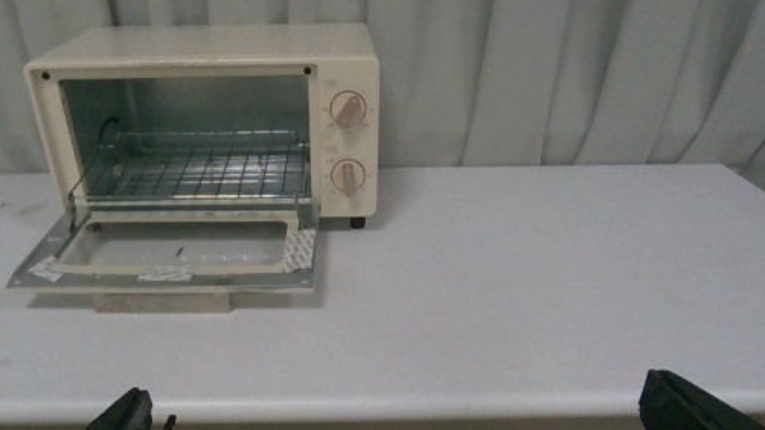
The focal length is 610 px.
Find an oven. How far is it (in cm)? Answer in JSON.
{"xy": [203, 145], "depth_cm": 82.4}
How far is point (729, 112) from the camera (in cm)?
77.5
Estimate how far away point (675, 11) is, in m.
0.72
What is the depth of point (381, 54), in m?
0.74
